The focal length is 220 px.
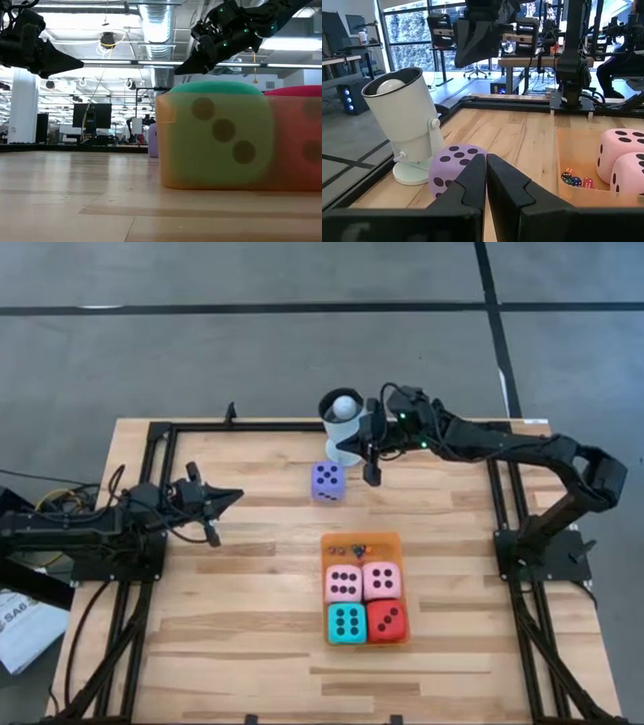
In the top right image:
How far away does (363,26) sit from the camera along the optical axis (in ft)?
11.517

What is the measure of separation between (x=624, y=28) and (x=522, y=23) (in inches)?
72.51

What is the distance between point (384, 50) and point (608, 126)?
5350 millimetres

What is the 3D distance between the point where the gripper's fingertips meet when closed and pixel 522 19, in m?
0.271

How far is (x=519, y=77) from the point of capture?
2688mm

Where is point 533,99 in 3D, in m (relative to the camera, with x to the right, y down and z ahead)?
(0.182, -0.080, 0.816)

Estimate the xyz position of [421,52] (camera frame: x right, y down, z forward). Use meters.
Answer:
(-1.450, -1.602, 5.035)

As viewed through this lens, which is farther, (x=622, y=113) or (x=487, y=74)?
(x=487, y=74)

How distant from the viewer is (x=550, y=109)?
0.687 m

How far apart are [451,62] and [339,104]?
8.190ft

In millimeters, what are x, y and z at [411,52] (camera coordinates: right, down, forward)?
(-1705, -1637, 5073)

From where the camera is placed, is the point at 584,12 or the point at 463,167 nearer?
the point at 463,167

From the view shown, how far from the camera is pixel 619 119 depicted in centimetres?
64.4

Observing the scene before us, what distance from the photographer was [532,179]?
40.6 centimetres

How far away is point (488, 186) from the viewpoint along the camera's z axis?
9.3cm

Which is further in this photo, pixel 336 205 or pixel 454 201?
pixel 336 205

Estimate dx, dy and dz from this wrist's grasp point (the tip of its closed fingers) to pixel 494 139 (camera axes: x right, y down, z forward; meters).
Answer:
(0.027, 0.027, 0.448)

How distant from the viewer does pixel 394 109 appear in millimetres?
322

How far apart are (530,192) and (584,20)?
2.209ft

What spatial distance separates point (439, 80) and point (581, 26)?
14.469 feet

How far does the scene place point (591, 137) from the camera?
0.434 meters

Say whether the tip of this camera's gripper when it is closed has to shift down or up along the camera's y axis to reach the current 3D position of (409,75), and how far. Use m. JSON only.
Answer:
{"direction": "up", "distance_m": 0.103}

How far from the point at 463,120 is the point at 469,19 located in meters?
0.385

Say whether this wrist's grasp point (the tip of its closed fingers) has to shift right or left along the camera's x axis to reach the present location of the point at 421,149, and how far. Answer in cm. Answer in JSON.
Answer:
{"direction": "left", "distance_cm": 11.1}

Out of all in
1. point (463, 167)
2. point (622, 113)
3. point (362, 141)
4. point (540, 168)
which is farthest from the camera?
point (362, 141)

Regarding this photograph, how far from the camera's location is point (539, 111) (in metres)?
0.719

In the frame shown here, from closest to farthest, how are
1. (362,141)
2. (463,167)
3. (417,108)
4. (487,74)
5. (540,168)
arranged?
1. (463,167)
2. (417,108)
3. (540,168)
4. (362,141)
5. (487,74)
